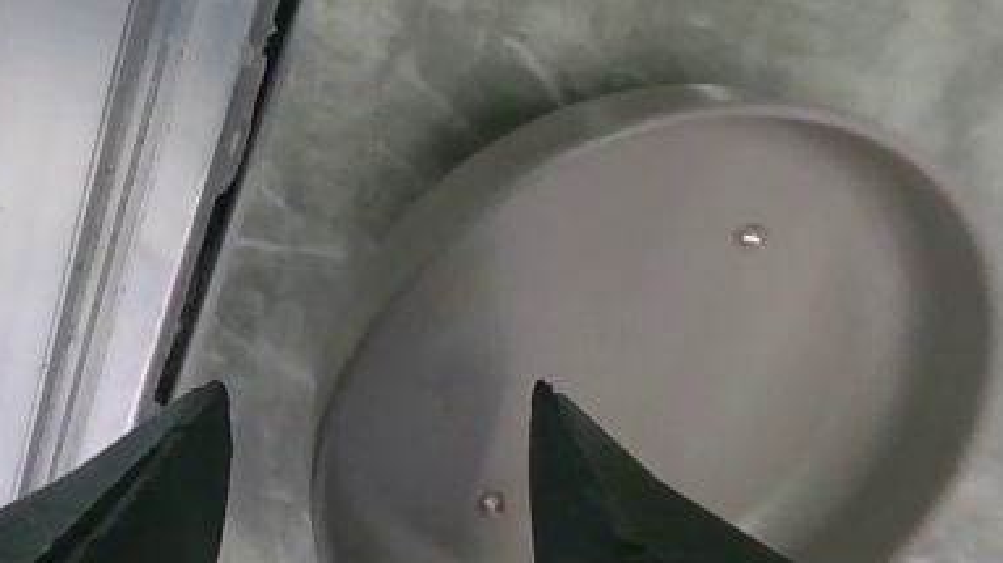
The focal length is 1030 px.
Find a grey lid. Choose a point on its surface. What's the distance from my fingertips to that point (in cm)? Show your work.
Where the fingertips would meet: pixel (372, 412), depth ≈ 14.9 cm
Grey lid: pixel (705, 344), depth ≈ 17.9 cm
Forward = object depth − fingertip depth = 17.9 − 14.9 = 3.0 cm
Right of the fingertips ≈ 5.7 cm
Down from the fingertips ≈ -0.8 cm
Total distance = √(forward² + right² + down²) = √(3.0² + 5.7² + (-0.8)²) = 6.5 cm
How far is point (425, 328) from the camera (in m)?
0.166
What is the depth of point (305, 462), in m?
0.203
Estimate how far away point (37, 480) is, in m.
0.208
